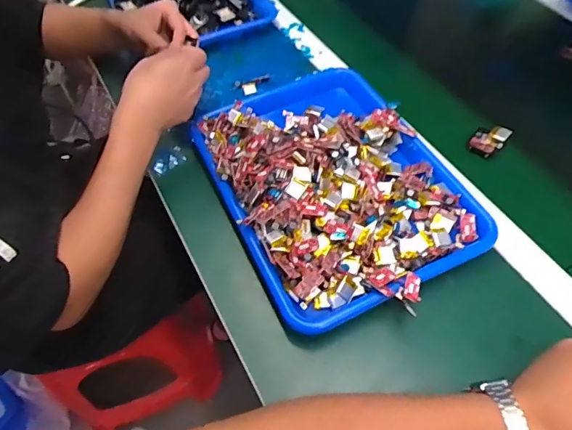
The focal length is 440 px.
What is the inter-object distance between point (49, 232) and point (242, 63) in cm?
39.4

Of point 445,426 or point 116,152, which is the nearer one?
point 445,426

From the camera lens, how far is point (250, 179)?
1.607 feet

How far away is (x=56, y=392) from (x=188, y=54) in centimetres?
73.0

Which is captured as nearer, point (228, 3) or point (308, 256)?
point (308, 256)

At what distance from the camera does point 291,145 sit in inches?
19.49

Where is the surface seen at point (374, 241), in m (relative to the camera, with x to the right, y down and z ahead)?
(0.092, 0.028, 0.454)

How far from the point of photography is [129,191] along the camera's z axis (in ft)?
1.587

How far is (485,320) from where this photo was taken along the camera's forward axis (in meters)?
0.439

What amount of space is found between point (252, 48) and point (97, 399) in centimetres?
76.9

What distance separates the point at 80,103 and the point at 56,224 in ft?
3.500

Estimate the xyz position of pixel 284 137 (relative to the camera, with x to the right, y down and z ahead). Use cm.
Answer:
(-0.1, -9.2, 51.9)

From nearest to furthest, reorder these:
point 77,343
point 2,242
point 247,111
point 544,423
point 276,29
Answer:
point 544,423 → point 2,242 → point 247,111 → point 77,343 → point 276,29

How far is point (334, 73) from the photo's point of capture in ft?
1.953

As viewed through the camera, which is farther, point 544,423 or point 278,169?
point 278,169

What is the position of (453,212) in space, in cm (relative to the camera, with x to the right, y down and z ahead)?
(18.3, -0.3, 47.7)

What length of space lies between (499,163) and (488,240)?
5.66 inches

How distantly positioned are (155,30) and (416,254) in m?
0.442

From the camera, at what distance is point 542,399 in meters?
0.339

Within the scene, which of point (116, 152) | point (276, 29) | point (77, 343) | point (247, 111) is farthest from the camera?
point (276, 29)

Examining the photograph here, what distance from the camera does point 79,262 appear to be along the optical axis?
448mm

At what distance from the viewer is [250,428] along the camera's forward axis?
1.075 feet

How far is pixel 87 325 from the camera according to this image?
0.615 metres
